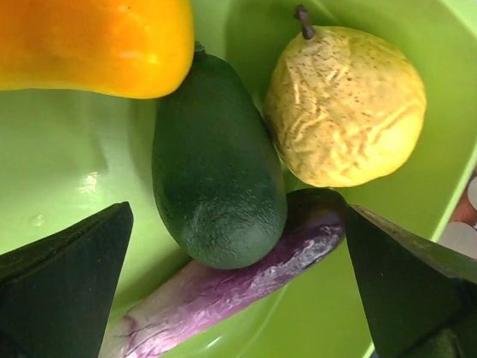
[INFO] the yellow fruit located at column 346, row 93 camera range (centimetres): 13.6
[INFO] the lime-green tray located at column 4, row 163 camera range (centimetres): 14.3
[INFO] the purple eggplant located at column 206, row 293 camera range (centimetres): 19.0
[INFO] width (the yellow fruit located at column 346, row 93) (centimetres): 6.6
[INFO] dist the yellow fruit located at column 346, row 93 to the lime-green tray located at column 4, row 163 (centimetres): 13.5
